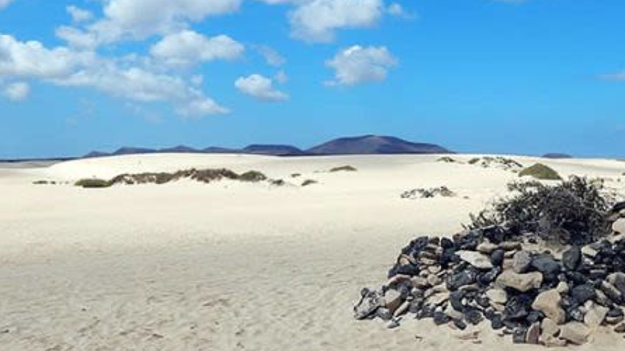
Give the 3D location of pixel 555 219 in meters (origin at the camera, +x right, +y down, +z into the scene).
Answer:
(3.64, 0.66, 10.14)

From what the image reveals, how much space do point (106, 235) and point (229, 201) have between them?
8.95m

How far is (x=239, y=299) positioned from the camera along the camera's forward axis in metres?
10.6

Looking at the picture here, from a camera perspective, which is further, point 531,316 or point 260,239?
point 260,239

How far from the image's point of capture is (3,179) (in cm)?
4413

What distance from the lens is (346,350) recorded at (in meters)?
7.85

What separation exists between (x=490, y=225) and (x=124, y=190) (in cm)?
2361

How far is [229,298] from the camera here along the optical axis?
35.1 feet

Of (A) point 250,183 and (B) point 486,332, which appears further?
(A) point 250,183

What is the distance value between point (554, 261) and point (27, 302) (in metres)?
7.68

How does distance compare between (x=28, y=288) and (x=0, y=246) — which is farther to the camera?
(x=0, y=246)

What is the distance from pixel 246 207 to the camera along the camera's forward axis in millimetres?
25719

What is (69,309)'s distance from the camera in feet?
33.6

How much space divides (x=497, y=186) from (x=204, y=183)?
45.7ft

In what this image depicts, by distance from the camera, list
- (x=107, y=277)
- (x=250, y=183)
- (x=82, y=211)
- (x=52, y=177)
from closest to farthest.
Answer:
(x=107, y=277) < (x=82, y=211) < (x=250, y=183) < (x=52, y=177)

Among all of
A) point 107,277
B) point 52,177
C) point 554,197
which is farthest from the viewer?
point 52,177

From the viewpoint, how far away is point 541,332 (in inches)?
303

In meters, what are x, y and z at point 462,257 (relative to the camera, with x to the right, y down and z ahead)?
(2.12, 1.15, 9.64)

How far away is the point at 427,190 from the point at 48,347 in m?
21.4

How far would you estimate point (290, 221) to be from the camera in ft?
68.9

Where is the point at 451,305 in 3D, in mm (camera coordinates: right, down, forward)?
(1775, 1647, 8765)

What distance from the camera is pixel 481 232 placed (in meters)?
10.5

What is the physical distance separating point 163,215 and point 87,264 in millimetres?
8946
